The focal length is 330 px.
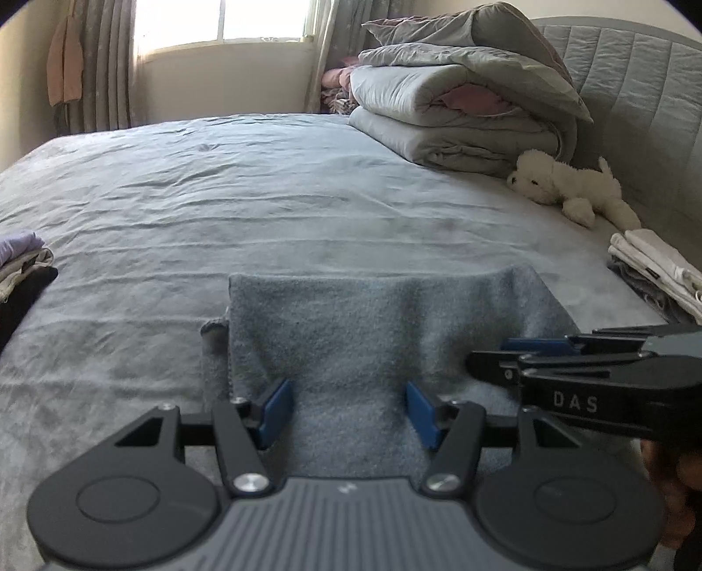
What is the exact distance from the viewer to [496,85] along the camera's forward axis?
1.813ft

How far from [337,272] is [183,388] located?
16.7cm

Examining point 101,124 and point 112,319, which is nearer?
point 112,319

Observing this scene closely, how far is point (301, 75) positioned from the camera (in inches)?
74.98

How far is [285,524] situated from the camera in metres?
0.049

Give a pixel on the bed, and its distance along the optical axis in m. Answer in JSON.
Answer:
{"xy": [307, 197], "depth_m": 0.420}

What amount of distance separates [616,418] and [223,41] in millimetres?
2659

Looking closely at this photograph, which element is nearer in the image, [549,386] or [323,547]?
[323,547]

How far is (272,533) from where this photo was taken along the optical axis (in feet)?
0.152

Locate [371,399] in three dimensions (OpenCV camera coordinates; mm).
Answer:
(12, 43, 153)

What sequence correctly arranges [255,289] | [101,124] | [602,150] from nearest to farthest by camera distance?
[255,289] → [602,150] → [101,124]

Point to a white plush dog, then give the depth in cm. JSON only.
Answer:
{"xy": [570, 189], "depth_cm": 51.6}

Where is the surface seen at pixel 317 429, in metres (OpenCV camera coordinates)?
(-0.013, 0.054, 0.142)

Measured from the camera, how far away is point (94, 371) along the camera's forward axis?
0.165 m

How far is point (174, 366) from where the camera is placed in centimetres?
18.2

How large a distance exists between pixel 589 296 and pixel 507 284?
17.9 cm

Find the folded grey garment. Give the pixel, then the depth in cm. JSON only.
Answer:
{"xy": [386, 325], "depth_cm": 19.1}

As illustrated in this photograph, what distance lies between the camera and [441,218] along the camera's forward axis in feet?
1.375

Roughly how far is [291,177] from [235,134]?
0.478 m

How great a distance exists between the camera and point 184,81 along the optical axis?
170.8 cm
